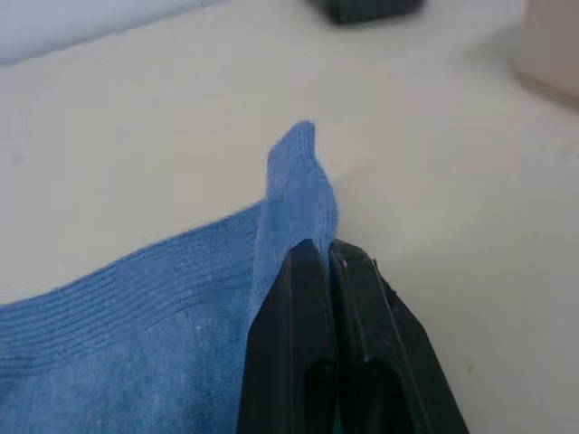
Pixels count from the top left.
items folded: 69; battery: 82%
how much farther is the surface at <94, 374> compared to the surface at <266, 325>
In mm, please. 51mm
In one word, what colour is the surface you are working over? White
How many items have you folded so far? I have folded 69 items so far.
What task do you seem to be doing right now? Gripping blue fabric
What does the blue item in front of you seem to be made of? It seems to be made of soft knitted or woven fabric.
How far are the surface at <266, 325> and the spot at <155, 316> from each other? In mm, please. 75mm
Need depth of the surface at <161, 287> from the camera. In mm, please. 128mm
